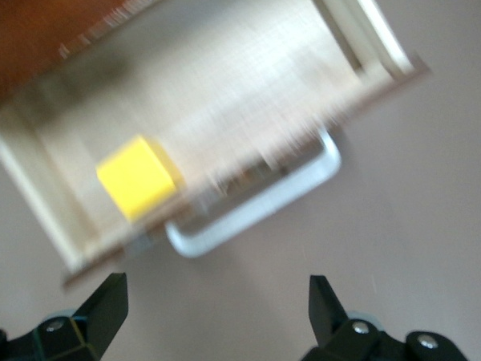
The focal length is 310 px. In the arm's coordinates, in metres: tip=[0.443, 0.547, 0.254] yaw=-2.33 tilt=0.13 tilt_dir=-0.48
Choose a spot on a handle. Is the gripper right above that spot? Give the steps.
Handle: at (321, 168)
Where the gripper would land: (238, 217)
Offset right in the picture: about 0.102 m
Offset up in the picture: about 0.061 m
Picture right, in the arm's axes = (cos(yaw), sin(yaw)) = (cos(-2.33), sin(-2.33)) = (-0.688, -0.725)
Picture up, in the arm's axes = (-sin(yaw), cos(yaw)) = (0.725, -0.688)
Move = offset right * picture right + offset up * picture up = 0.102 * (-0.688, -0.725) + 0.061 * (0.725, -0.688) = (-0.026, -0.116) m
Target = tip + move = (0.443, 0.547) + (-0.026, -0.116) = (0.417, 0.431) m
Length of the move = sqrt((-0.026)^2 + (-0.116)^2) = 0.119 m
Lined up (within 0.02 m)? 0.119 >= 0.02, so no
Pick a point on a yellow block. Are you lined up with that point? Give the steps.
Yellow block: at (139, 176)
Where the gripper would land: (238, 217)
Offset right in the picture: about -0.078 m
Offset up in the picture: about 0.057 m
Picture right, in the arm's axes = (cos(yaw), sin(yaw)) = (cos(-2.33), sin(-2.33)) = (-0.688, -0.725)
Picture up, in the arm's axes = (-sin(yaw), cos(yaw)) = (0.725, -0.688)
Move = offset right * picture right + offset up * picture up = -0.078 * (-0.688, -0.725) + 0.057 * (0.725, -0.688) = (0.095, 0.017) m
Target = tip + move = (0.443, 0.547) + (0.095, 0.017) = (0.538, 0.564) m
Length of the move = sqrt(0.095^2 + 0.017^2) = 0.097 m
Lined up (within 0.02 m)? 0.097 >= 0.02, so no
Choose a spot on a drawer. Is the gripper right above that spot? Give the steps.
Drawer: at (233, 71)
Where the gripper would land: (238, 217)
Offset right in the picture: about 0.001 m
Offset up in the picture: about 0.157 m
Picture right, in the arm's axes = (cos(yaw), sin(yaw)) = (cos(-2.33), sin(-2.33)) = (-0.688, -0.725)
Picture up, in the arm's axes = (-sin(yaw), cos(yaw)) = (0.725, -0.688)
Move = offset right * picture right + offset up * picture up = 0.001 * (-0.688, -0.725) + 0.157 * (0.725, -0.688) = (0.113, -0.109) m
Target = tip + move = (0.443, 0.547) + (0.113, -0.109) = (0.556, 0.438) m
Length of the move = sqrt(0.113^2 + (-0.109)^2) = 0.157 m
Lined up (within 0.02 m)? 0.157 >= 0.02, so no
